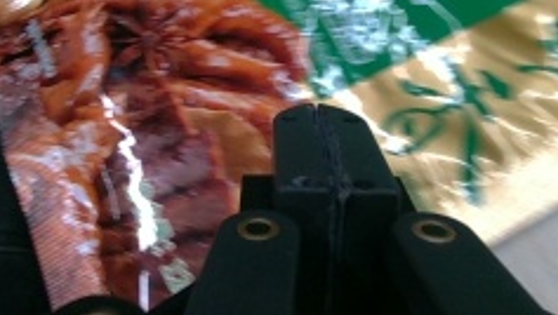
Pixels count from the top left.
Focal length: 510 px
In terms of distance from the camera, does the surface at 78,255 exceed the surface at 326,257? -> Yes
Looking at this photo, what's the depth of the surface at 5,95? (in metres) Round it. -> 0.16 m
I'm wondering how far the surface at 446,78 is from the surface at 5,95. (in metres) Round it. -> 0.14 m
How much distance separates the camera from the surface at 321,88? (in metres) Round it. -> 0.16 m
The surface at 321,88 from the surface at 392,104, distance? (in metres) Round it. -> 0.02 m
